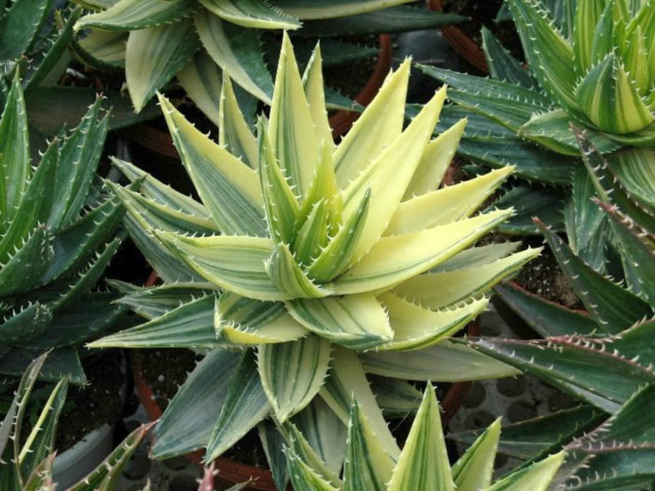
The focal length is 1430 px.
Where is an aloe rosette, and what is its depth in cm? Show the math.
Position in the image: (310, 262)
Edge pixels: (91, 345), (509, 169)
Apparent size = √((509 - 91)² + (345 - 169)²) = 454 px
Physical size ≈ 26.4 cm
Depth = focal length · physical size / apparent size = 1430 · 26.4 / 454 = 83.2 cm
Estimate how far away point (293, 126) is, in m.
0.838
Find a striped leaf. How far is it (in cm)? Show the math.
Position in the image: (414, 253)
Edge pixels: (334, 288), (510, 210)
Apparent size = √((510 - 334)² + (288 - 210)²) = 193 px
Physical size ≈ 10.9 cm
Depth = focal length · physical size / apparent size = 1430 · 10.9 / 193 = 80.8 cm
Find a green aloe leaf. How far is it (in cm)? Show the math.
Position in the image: (380, 22)
Edge pixels: (293, 33), (463, 17)
Apparent size = √((463 - 293)² + (33 - 17)²) = 171 px
Physical size ≈ 12.4 cm
Depth = focal length · physical size / apparent size = 1430 · 12.4 / 171 = 103.7 cm
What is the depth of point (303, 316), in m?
0.807
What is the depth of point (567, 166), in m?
0.927
